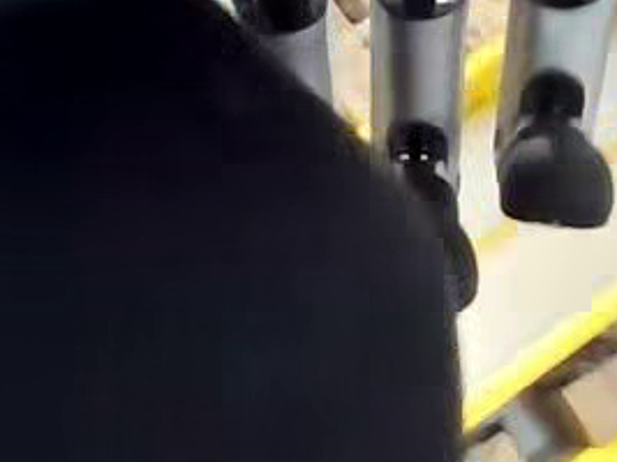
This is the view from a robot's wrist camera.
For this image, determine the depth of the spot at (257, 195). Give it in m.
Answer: Estimated at 0.065 metres.
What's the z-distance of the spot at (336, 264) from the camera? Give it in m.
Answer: Somewhere near 0.065 metres.
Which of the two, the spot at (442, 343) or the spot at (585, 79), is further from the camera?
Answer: the spot at (585, 79)
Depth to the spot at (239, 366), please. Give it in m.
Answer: 0.058 metres, roughly.
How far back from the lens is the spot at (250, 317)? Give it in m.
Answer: It's 0.060 metres away.
